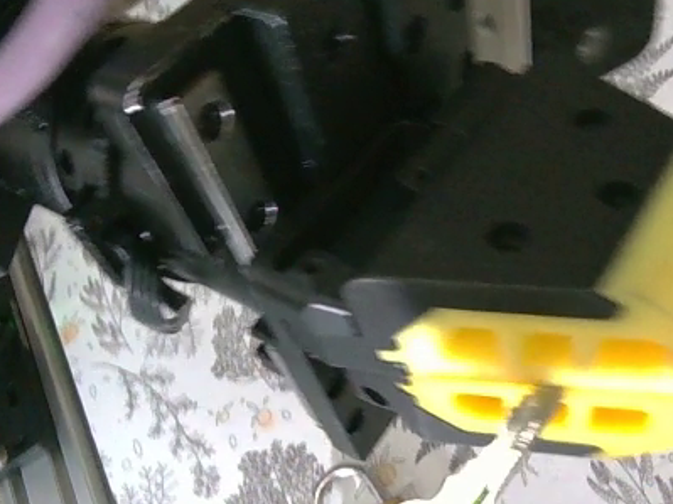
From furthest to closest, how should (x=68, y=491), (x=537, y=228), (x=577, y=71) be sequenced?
(x=68, y=491), (x=577, y=71), (x=537, y=228)

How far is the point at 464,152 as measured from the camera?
104 millimetres

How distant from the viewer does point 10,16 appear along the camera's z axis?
0.131 m

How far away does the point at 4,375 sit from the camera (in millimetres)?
447

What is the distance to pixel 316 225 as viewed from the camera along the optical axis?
0.358 feet

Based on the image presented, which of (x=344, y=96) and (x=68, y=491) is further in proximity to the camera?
(x=68, y=491)

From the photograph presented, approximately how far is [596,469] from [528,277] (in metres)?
0.255

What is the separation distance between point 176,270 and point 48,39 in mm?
50

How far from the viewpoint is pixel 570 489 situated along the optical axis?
0.297m

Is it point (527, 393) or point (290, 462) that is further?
point (290, 462)

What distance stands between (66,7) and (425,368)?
0.079 meters

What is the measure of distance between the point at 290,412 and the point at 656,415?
0.291 meters

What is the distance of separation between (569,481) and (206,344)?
0.230 m

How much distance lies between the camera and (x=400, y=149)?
0.120 metres

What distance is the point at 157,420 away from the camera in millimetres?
401

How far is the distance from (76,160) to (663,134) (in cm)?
11.2

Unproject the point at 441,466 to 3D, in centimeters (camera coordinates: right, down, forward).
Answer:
(5.3, 10.9, 32.5)

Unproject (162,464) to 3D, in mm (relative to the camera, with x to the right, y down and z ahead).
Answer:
(-101, 124, 386)

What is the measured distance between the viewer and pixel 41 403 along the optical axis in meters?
0.432

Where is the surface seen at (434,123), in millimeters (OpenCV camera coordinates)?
(18, -23, 118)

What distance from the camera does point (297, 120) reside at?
109 mm

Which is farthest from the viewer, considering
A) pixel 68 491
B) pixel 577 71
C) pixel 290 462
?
pixel 68 491

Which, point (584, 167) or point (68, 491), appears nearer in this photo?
point (584, 167)
